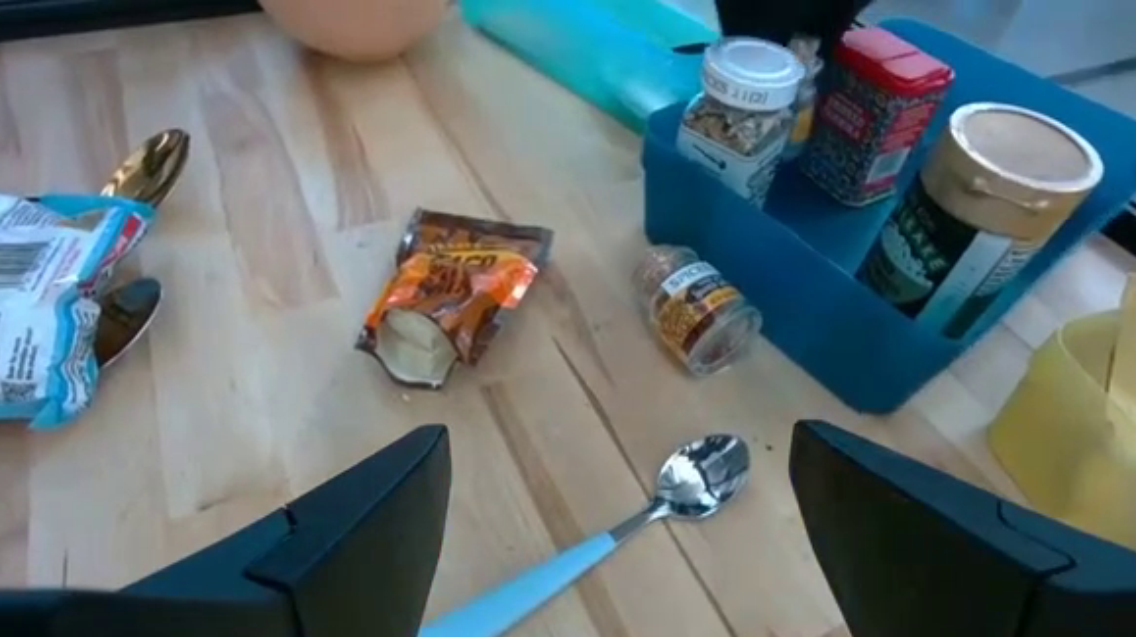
**Question:** I want to know how far the small jar at (703,316) is from the camera.
A) 28.2 cm
B) 60.4 cm
C) 13.1 cm
D) 129.5 cm
**Answer:** A

**Question:** Jaw opening for the small jar at (703,316)?
A) 1.8 cm
B) 3.9 cm
**Answer:** B

**Question:** Please estimate the real-world length of the small jar at (703,316), taking its longest visible dimension.
A) 11.4 cm
B) 3.7 cm
C) 6.5 cm
**Answer:** C

**Question:** What distance separates the brown snack packet at (467,257) from the camera?
A) 15.7 cm
B) 47.4 cm
C) 22.7 cm
D) 32.8 cm
**Answer:** D

